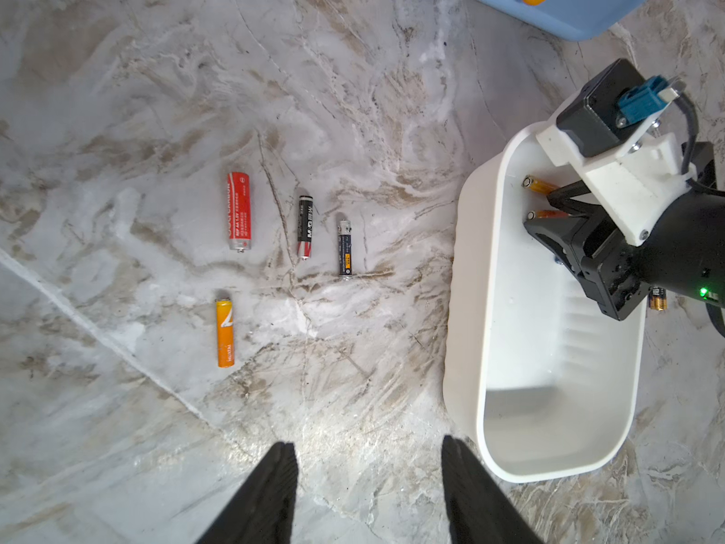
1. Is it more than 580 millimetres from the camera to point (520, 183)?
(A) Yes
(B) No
(B) No
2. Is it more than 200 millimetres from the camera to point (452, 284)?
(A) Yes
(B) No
(A) Yes
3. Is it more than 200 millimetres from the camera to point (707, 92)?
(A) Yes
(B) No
(A) Yes
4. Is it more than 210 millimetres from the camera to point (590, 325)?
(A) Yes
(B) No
(A) Yes
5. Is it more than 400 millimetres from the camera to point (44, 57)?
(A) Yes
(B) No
(B) No
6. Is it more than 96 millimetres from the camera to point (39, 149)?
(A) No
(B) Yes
(B) Yes
